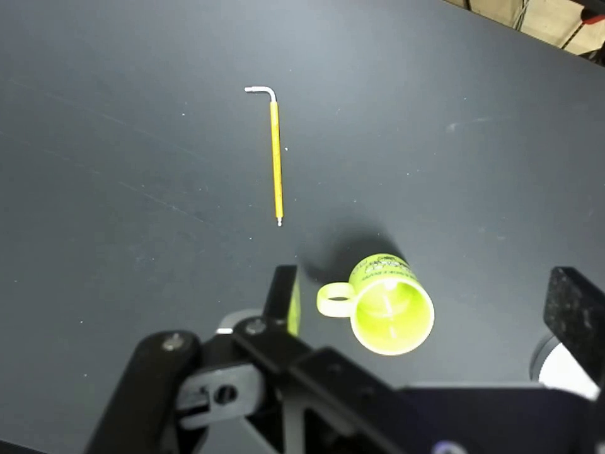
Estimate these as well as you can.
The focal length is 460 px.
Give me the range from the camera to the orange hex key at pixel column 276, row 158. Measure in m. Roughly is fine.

0.54 meters.

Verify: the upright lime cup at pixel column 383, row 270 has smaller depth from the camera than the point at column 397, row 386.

Yes.

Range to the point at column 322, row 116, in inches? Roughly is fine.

21 inches.

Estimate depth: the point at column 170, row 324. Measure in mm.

596 millimeters.

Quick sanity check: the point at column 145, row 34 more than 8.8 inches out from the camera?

Yes.

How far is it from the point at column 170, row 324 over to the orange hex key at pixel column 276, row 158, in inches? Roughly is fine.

10 inches.

